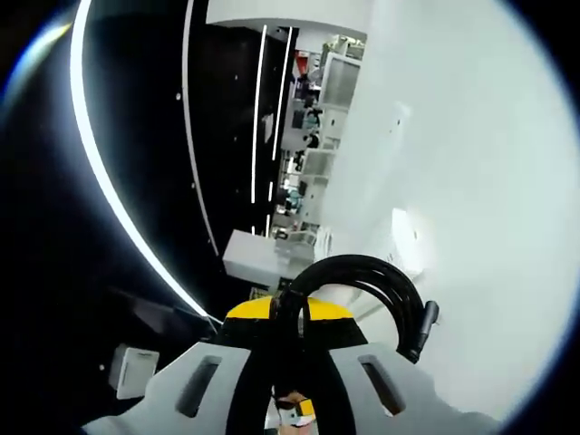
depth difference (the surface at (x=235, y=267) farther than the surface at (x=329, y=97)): 3.57 meters.
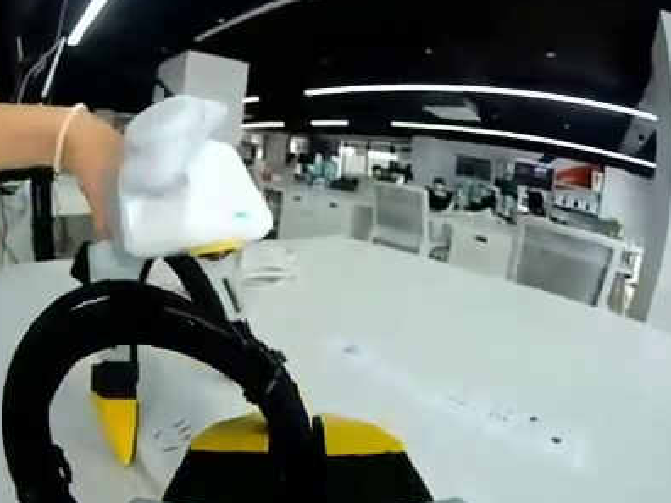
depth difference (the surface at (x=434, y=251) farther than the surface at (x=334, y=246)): 1.48 meters.
